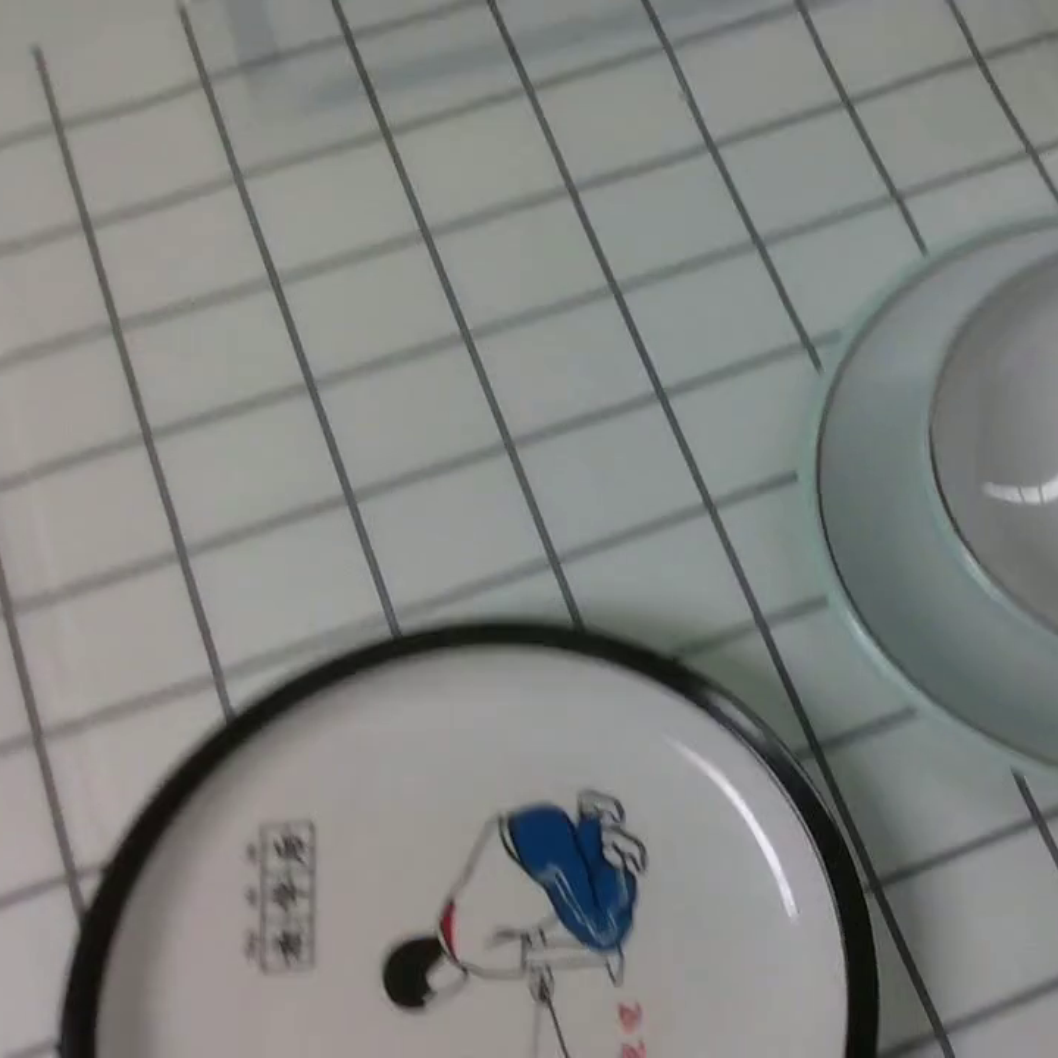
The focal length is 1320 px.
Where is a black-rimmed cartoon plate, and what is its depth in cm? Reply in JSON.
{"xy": [490, 854], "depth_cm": 33.8}
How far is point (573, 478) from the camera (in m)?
0.383
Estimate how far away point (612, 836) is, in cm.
34.1
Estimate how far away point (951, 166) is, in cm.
42.6
